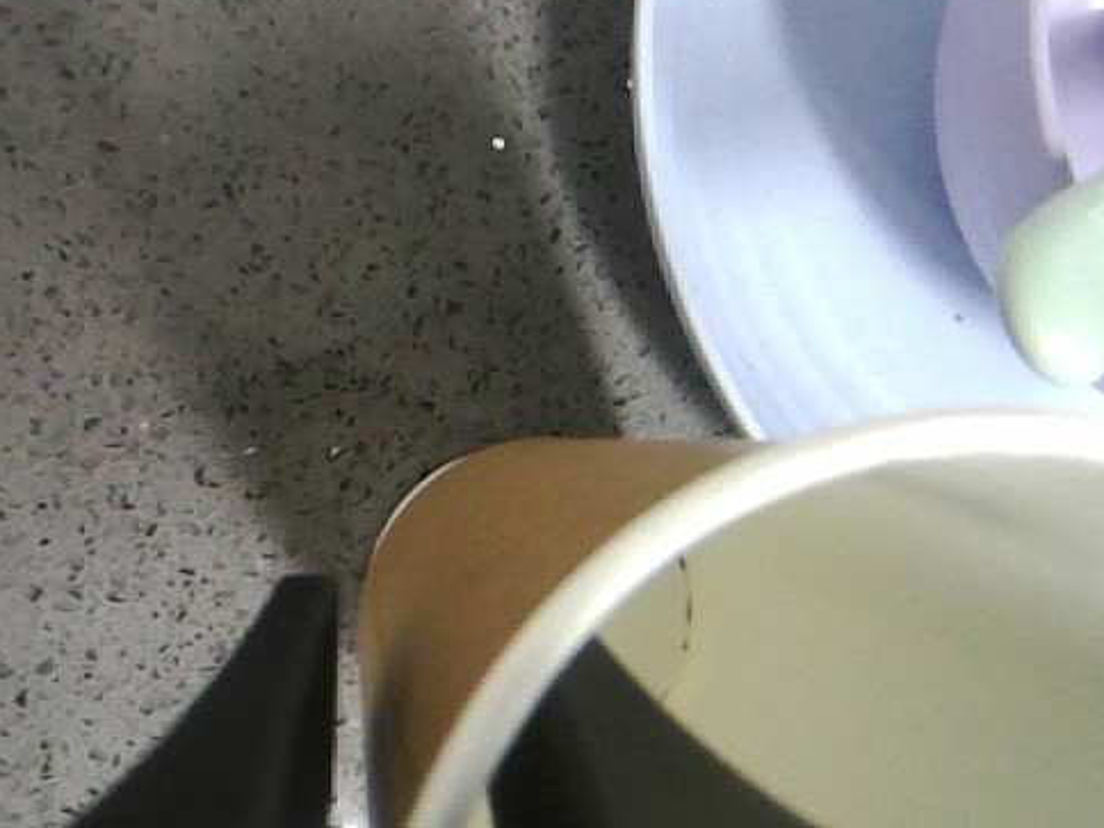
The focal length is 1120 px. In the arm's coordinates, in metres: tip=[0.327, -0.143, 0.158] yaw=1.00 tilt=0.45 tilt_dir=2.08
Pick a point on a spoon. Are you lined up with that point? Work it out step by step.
Spoon: pixel (1082, 261)
Where the gripper would land: (411, 640)
Error right in the image ≈ 0.088 m
Error up in the image ≈ 0.045 m
Image right, in the arm's axes = (cos(yaw), sin(yaw)) = (cos(1.00), sin(1.00)) = (0.540, 0.841)
Image up, in the arm's axes = (-sin(yaw), cos(yaw)) = (-0.841, 0.540)
Move = error right * image right + error up * image up = 0.088 * (0.540, 0.841) + 0.045 * (-0.841, 0.540) = (0.010, 0.098) m
Goal = tip + move = (0.327, -0.143) + (0.010, 0.098) = (0.337, -0.045) m
Length of the move = sqrt(0.010^2 + 0.098^2) = 0.099 m
Lined up (within 0.02 m)? 0.099 >= 0.02, so no
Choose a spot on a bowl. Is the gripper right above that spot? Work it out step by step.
Bowl: pixel (1048, 78)
Where the gripper would land: (411, 640)
Error right in the image ≈ 0.104 m
Error up in the image ≈ 0.075 m
Image right, in the arm's axes = (cos(yaw), sin(yaw)) = (cos(1.00), sin(1.00)) = (0.540, 0.841)
Image up, in the arm's axes = (-sin(yaw), cos(yaw)) = (-0.841, 0.540)
Move = error right * image right + error up * image up = 0.104 * (0.540, 0.841) + 0.075 * (-0.841, 0.540) = (-0.007, 0.128) m
Goal = tip + move = (0.327, -0.143) + (-0.007, 0.128) = (0.320, -0.015) m
Length of the move = sqrt((-0.007)^2 + 0.128^2) = 0.128 m
Lined up (within 0.02 m)? 0.128 >= 0.02, so no
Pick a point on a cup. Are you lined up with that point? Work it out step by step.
Cup: pixel (899, 619)
Where the gripper would land: (411, 640)
Error right in the image ≈ 0.059 m
Error up in the image ≈ 0.000 m
Image right, in the arm's axes = (cos(yaw), sin(yaw)) = (cos(1.00), sin(1.00)) = (0.540, 0.841)
Image up, in the arm's axes = (-sin(yaw), cos(yaw)) = (-0.841, 0.540)
Move = error right * image right + error up * image up = 0.059 * (0.540, 0.841) + 0.000 * (-0.841, 0.540) = (0.032, 0.050) m
Goal = tip + move = (0.327, -0.143) + (0.032, 0.050) = (0.359, -0.093) m
Length of the move = sqrt(0.032^2 + 0.050^2) = 0.059 m
Lined up (within 0.02 m)? 0.059 >= 0.02, so no
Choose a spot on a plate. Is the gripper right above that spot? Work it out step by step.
Plate: pixel (833, 299)
Where the gripper would land: (411, 640)
Error right in the image ≈ 0.093 m
Error up in the image ≈ 0.043 m
Image right, in the arm's axes = (cos(yaw), sin(yaw)) = (cos(1.00), sin(1.00)) = (0.540, 0.841)
Image up, in the arm's axes = (-sin(yaw), cos(yaw)) = (-0.841, 0.540)
Move = error right * image right + error up * image up = 0.093 * (0.540, 0.841) + 0.043 * (-0.841, 0.540) = (0.014, 0.101) m
Goal = tip + move = (0.327, -0.143) + (0.014, 0.101) = (0.341, -0.042) m
Length of the move = sqrt(0.014^2 + 0.101^2) = 0.102 m
Lined up (within 0.02 m)? 0.102 >= 0.02, so no
